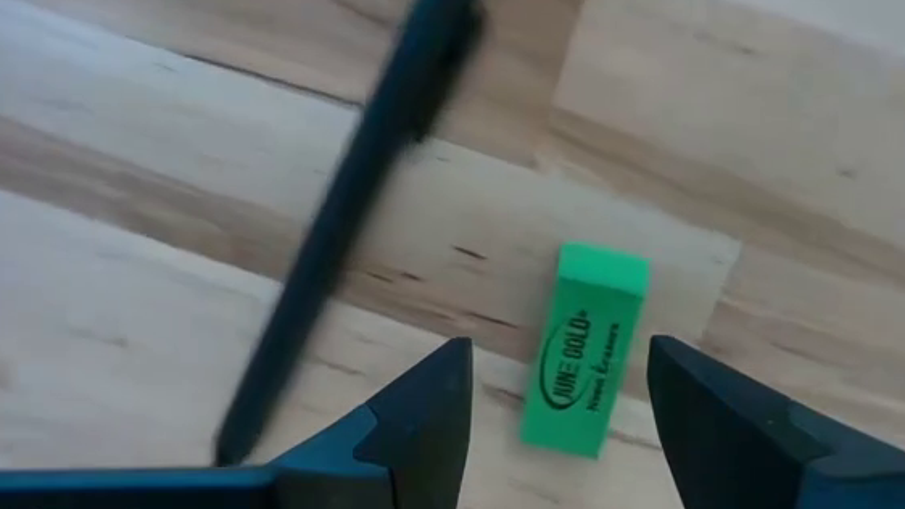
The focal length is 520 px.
Query: In the real world, how wide is the small green block eraser seen at (586,372), in centimetres? Leave out the unit.
Result: 1.9
Query: How long is the small green block eraser seen at (586,372), in centimetres? Leave out the unit.
Result: 4.9
